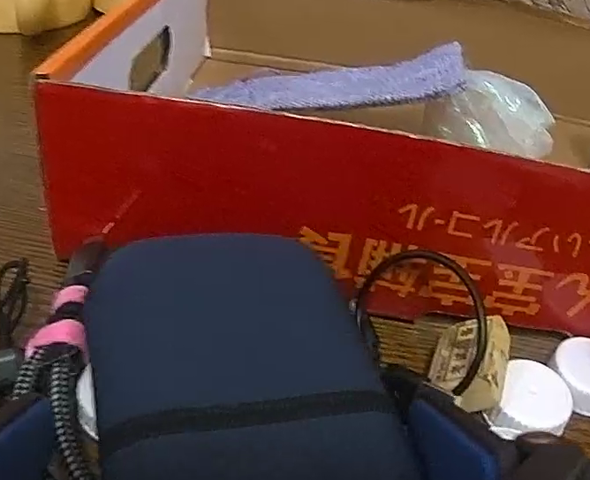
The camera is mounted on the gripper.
Between pixel 272,469 and the red cardboard box near 417,201, how far is it in inches? A rough figure will do. Spell it out. Four inches
Work out whether the navy blue pouch near 240,395 or the small paper packet near 462,356 is the more distant one. The small paper packet
How much more remote from the camera is pixel 260,156 than pixel 272,469 in inches? A rough figure will do. Spell it out. Three inches
Which lies at the greater depth: pixel 213,336 or pixel 203,184? Pixel 203,184
Seen from the camera, which is farther off, pixel 1,64 or the red cardboard box near 417,201? Pixel 1,64
